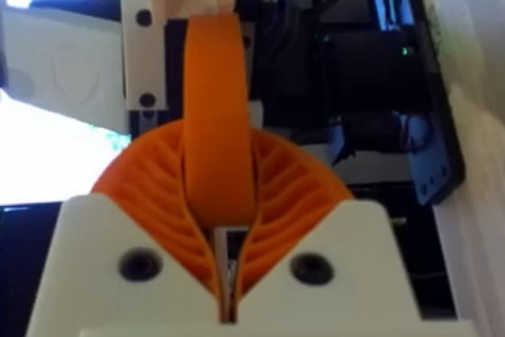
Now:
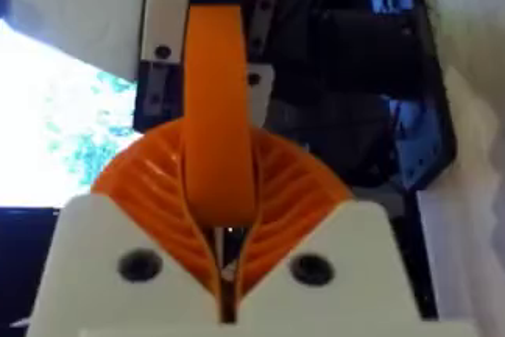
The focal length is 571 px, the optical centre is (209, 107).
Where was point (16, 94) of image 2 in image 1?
hidden
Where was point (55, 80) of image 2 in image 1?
hidden
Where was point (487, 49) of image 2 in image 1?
[485, 72]
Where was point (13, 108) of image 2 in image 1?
hidden
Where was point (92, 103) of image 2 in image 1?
hidden
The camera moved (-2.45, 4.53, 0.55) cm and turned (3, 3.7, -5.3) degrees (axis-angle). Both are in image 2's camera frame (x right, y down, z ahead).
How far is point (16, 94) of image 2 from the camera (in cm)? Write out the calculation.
Match in image 1: hidden, so can't triangulate
Depth: about 288.3 cm
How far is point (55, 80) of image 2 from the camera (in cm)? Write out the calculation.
Match in image 1: hidden, so can't triangulate
Depth: about 294.1 cm
